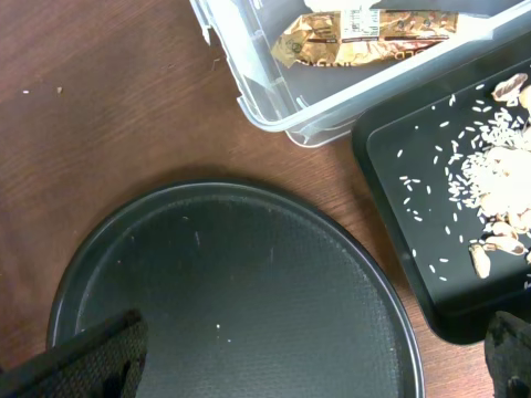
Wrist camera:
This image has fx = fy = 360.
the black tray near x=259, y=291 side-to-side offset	Left 5 centimeters
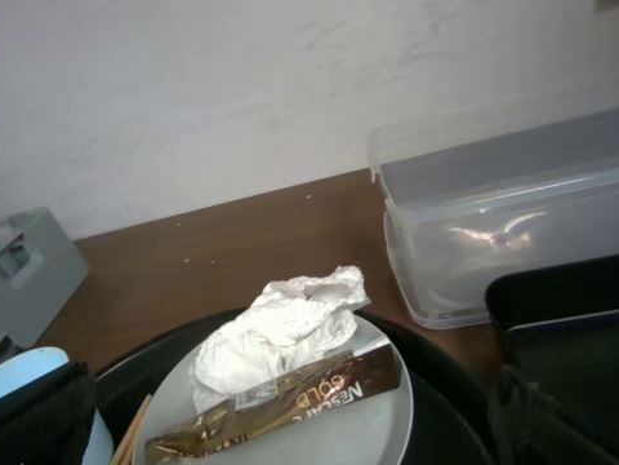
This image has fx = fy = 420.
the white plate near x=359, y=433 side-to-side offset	Right 4 centimeters
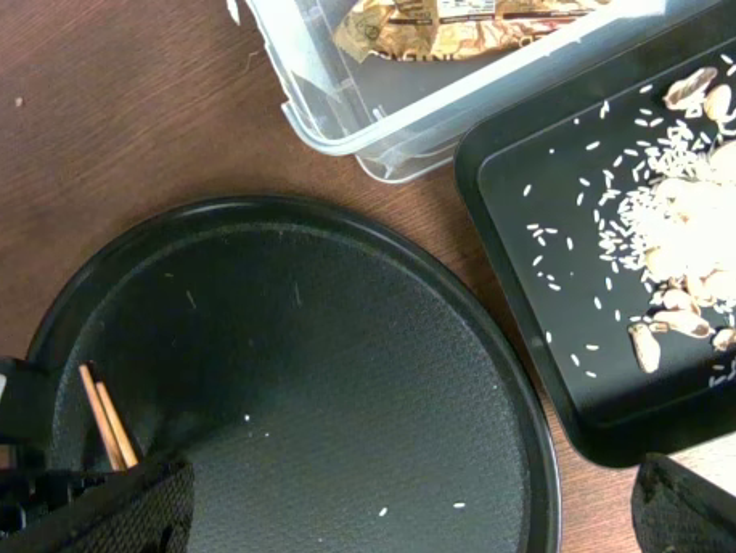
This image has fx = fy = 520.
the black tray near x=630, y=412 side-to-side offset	Right 12 centimeters
